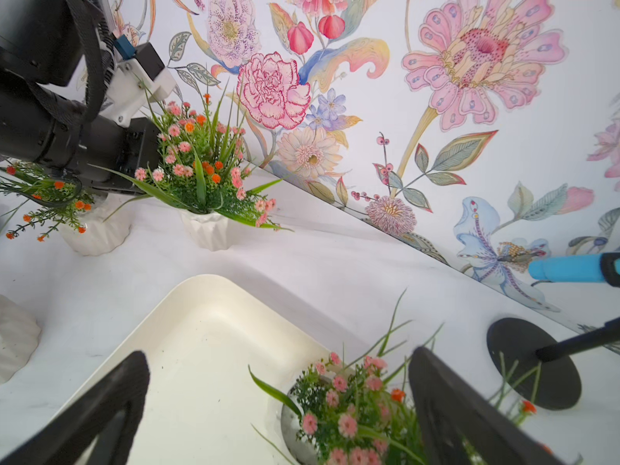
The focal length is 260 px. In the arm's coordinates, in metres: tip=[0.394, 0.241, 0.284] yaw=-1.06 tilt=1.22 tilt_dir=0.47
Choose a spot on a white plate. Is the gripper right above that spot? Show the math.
White plate: at (211, 331)
Going straight down, the gripper lands at: (248, 447)
Gap right in the picture ≈ -0.060 m
Gap up in the picture ≈ 0.115 m
Picture right, in the arm's axes = (cos(yaw), sin(yaw)) = (cos(-1.06), sin(-1.06)) = (0.489, -0.872)
Picture up, in the arm's axes = (-sin(yaw), cos(yaw)) = (0.872, 0.489)
Move = gap right · picture right + gap up · picture up = -0.060 · (0.489, -0.872) + 0.115 · (0.872, 0.489) = (0.071, 0.109) m
New position = tip + move = (0.394, 0.241) + (0.071, 0.109) = (0.465, 0.350) m
Length of the move = √(0.071² + 0.109²) = 0.130 m
Lined up (within 0.02 m)? 0.130 ≥ 0.02, so no
